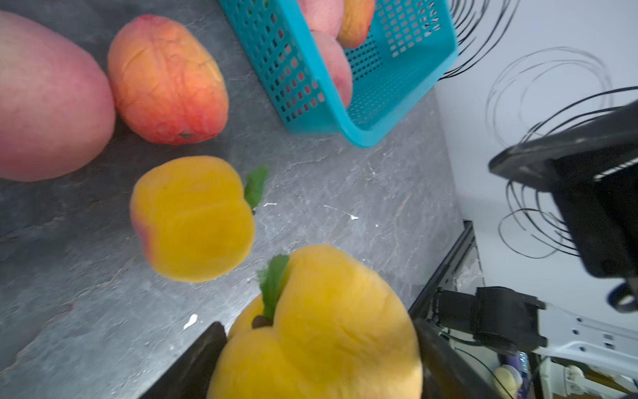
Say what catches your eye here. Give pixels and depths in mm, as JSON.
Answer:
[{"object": "yellow peach", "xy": [321, 334], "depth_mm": 67}]

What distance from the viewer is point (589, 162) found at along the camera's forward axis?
125 millimetres

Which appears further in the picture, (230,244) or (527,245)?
(527,245)

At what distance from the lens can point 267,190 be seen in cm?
24.4

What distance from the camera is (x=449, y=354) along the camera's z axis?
0.240 ft

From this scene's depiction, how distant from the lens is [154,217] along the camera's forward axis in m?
0.13

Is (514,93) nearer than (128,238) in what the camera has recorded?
No

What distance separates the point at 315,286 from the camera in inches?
2.96

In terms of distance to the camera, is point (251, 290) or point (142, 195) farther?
point (251, 290)

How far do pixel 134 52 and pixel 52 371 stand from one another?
18.2cm

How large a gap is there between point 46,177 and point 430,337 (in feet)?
0.63

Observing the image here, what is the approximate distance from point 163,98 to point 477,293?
49.7 cm

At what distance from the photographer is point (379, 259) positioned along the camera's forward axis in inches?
14.33

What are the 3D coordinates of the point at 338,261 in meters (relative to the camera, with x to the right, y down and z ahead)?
(0.007, 0.021, 0.084)

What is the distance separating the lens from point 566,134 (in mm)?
103

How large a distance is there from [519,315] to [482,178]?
360mm

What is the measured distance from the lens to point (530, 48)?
489 mm

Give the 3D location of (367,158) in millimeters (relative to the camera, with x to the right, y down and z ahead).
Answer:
(75, -59, 365)
